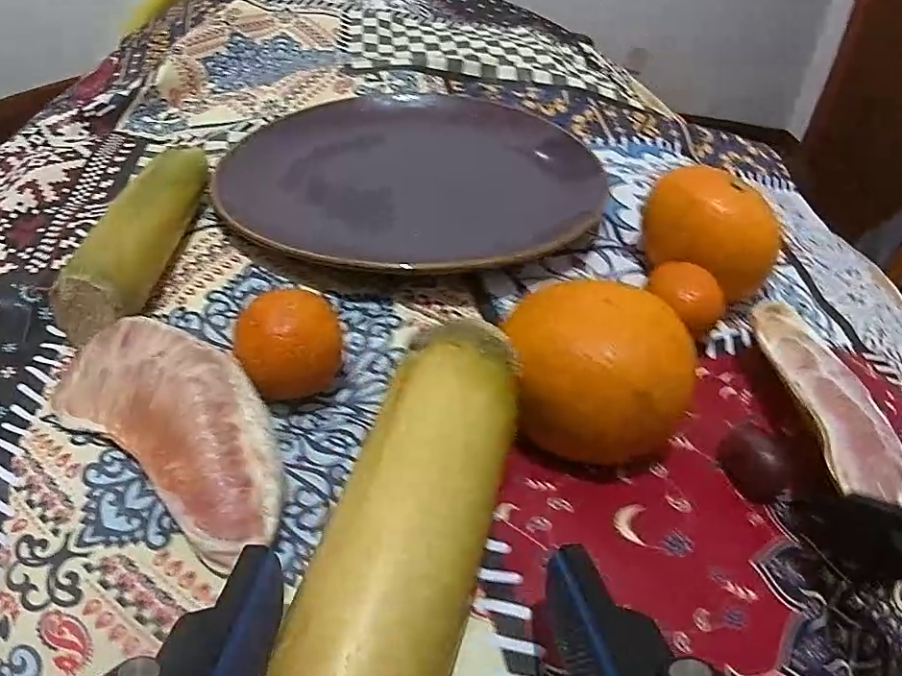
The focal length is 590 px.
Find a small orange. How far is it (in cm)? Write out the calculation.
Location: (290, 328)
Endpoints: (288, 288), (288, 399)
Apparent size = 399 - 288 = 111 px
Real size ≈ 3.6 cm
Depth = focal length · real size / apparent size = 590 · 3.6 / 111 = 19.1 cm
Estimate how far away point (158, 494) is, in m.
0.147
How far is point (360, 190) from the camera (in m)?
0.272
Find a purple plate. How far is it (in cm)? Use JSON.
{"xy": [440, 181], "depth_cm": 28.2}
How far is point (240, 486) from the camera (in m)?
0.148
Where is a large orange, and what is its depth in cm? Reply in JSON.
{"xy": [605, 355], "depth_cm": 15.2}
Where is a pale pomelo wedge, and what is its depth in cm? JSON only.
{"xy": [178, 402], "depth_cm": 15.9}
